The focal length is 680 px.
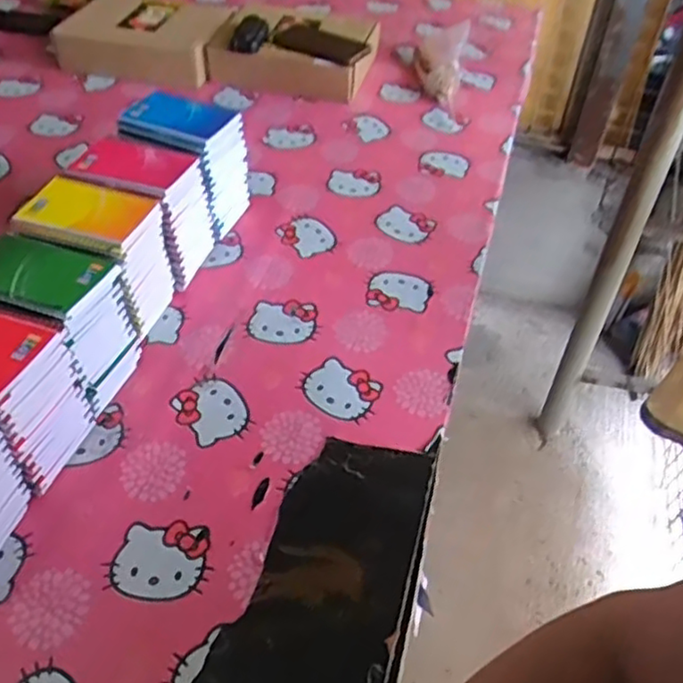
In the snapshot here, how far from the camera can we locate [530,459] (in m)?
1.878

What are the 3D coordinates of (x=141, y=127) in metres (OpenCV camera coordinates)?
(-0.253, -0.271, 0.863)

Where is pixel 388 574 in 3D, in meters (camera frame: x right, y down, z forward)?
(0.041, 0.206, 0.603)

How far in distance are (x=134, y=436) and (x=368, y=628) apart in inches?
11.91

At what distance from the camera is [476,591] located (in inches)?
62.98

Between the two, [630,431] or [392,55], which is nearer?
[392,55]

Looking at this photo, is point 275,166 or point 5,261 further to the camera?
point 275,166

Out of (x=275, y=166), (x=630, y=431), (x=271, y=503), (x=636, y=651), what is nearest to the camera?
(x=636, y=651)

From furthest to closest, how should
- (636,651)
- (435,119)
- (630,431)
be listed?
(630,431), (435,119), (636,651)

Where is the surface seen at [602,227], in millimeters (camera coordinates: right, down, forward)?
(848, -370, 2221)

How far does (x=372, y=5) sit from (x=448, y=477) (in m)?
1.166

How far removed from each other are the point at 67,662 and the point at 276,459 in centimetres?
25.0

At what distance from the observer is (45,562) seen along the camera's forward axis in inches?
23.63

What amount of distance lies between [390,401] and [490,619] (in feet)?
3.340

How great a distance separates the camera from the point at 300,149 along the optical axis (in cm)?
114.3

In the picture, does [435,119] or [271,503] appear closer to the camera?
[271,503]

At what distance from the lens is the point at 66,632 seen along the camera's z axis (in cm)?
55.8

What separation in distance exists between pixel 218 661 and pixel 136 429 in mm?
256

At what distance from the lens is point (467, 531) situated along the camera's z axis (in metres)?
1.708

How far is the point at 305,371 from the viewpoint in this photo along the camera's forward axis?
771mm

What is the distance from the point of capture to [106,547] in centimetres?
61.2

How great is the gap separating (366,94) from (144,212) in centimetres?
65.5

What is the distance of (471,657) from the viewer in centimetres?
147.1
